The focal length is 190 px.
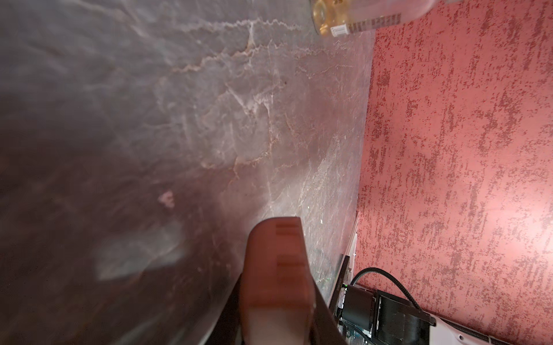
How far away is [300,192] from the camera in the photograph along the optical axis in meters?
0.166

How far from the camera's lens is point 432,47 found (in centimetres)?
48.3

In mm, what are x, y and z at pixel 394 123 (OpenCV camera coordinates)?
(344, -129, 557)

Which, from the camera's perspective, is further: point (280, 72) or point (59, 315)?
point (280, 72)

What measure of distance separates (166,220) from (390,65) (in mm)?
654

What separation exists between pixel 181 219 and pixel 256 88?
0.214 feet

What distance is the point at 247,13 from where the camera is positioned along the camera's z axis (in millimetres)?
85

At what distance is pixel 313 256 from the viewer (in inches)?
9.02

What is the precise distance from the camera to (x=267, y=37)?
99 millimetres

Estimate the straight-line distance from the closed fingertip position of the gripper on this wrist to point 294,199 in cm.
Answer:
7.2

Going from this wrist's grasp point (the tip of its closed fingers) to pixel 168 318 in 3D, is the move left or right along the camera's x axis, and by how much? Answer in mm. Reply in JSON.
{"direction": "left", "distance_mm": 36}

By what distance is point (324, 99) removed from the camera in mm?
196

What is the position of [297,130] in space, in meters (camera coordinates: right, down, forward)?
(0.017, -0.028, 0.146)

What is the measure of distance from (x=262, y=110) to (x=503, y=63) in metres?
0.638

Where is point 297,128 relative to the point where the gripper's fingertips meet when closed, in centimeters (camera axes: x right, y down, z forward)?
(1.8, -8.1, 5.2)

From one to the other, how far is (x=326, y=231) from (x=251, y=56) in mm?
243

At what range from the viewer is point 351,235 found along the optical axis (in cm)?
55.3

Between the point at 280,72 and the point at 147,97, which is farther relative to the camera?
the point at 280,72

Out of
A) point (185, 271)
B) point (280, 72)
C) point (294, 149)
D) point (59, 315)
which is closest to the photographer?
point (59, 315)

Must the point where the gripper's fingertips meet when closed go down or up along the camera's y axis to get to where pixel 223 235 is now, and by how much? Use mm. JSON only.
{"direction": "up", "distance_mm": 25}

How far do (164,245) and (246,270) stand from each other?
1.10 inches

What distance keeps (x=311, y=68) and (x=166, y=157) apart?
0.136 m

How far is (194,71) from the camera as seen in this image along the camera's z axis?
6.6cm

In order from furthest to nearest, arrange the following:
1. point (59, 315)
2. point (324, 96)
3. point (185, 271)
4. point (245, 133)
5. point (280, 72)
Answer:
point (324, 96), point (280, 72), point (245, 133), point (185, 271), point (59, 315)

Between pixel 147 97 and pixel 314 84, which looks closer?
pixel 147 97

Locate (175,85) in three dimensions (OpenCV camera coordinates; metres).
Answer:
(-0.031, -0.025, 0.061)

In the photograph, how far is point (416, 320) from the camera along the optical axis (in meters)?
0.315
